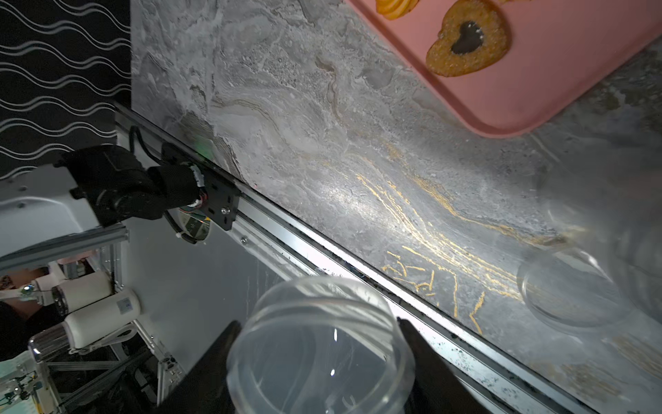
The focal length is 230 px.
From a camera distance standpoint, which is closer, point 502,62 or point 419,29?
point 502,62

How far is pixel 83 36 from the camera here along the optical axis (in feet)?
1.400

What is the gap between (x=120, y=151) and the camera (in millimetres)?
301

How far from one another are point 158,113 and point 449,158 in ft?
1.591

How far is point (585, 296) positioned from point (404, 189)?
151 millimetres

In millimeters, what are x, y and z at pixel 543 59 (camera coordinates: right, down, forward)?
(156, -93, 162)

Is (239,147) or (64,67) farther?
(64,67)

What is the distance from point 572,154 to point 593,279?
88 mm

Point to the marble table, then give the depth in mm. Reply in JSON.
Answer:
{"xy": [322, 143], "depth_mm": 265}

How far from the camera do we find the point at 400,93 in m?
0.214

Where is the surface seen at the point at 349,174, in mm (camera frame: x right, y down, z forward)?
(31, -29, 255)

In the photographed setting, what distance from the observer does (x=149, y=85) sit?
1.398 feet

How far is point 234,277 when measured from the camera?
15.30 inches

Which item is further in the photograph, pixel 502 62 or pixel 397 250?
pixel 397 250

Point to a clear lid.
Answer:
[319,372]

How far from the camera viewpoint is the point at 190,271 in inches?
18.11

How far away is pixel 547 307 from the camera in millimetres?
187

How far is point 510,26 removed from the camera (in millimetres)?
167

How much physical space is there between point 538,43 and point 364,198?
17.0cm
